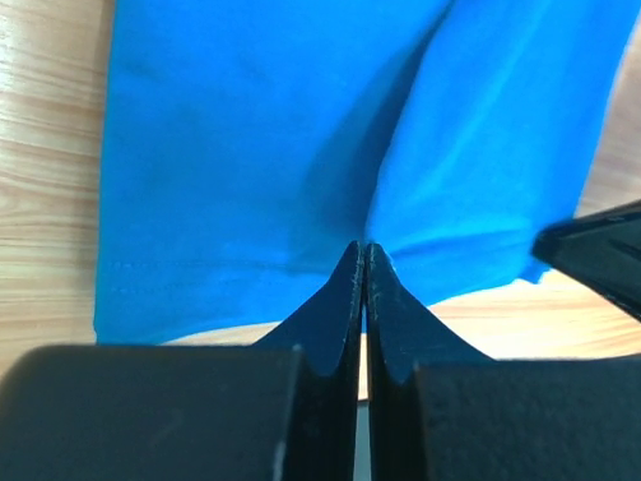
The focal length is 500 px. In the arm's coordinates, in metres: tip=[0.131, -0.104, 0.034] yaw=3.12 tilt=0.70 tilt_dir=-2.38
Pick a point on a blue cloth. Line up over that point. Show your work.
Blue cloth: at (334, 68)
Where the gripper would land: (322, 217)
Gap right in the image ≈ 0.006 m
Gap up in the image ≈ 0.050 m
Image right, in the arm's axes = (cos(yaw), sin(yaw)) = (cos(3.12), sin(3.12)) = (-1.000, 0.022)
Image up, in the arm's axes = (-sin(yaw), cos(yaw)) = (-0.022, -1.000)
Move = gap right × image right + gap up × image up = 0.006 × (-1.000, 0.022) + 0.050 × (-0.022, -1.000) = (-0.007, -0.050) m
New position = tip + move = (0.131, -0.104) + (-0.007, -0.050) = (0.124, -0.154) m
Length of the move = √((-0.007)² + (-0.050)²) = 0.050 m
Already lined up (within 0.02 m)? 0.050 ≥ 0.02, so no
